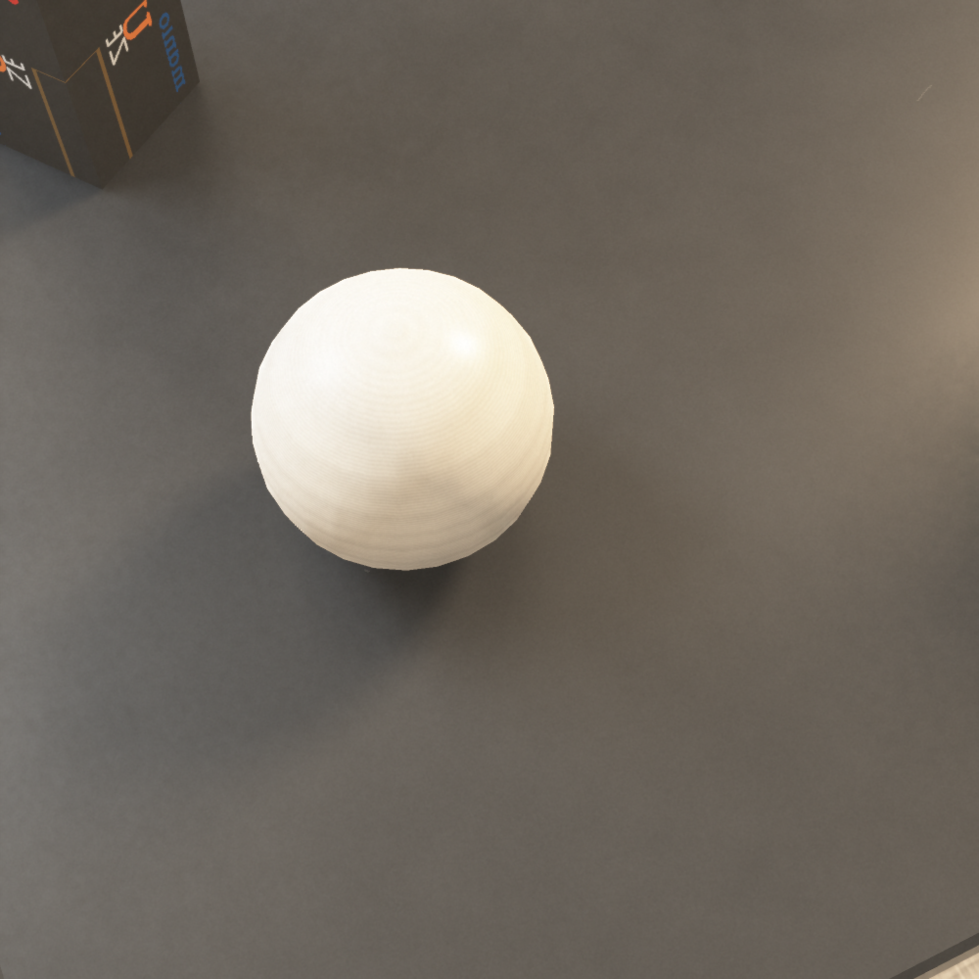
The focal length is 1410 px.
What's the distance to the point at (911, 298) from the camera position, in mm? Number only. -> 373
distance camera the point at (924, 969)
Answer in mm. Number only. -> 289
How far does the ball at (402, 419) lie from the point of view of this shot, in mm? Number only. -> 281
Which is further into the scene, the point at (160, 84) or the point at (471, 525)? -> point at (160, 84)
